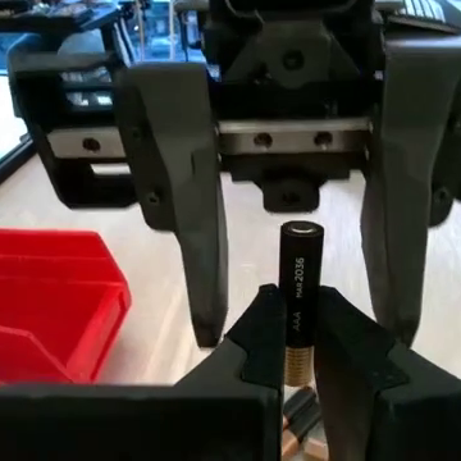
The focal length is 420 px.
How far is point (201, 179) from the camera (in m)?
0.11
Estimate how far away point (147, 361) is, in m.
0.35
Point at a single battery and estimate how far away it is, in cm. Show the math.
Pixel: (299, 301)
Endpoints: (296, 385), (302, 222)
Apparent span = √((302 − 296)² + (385 − 222)²) = 163 px
Actual span ≈ 4.0 cm
Depth = focal length × actual span / apparent span = 420 × 4.0 / 163 = 10.3 cm
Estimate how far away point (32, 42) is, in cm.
243.1
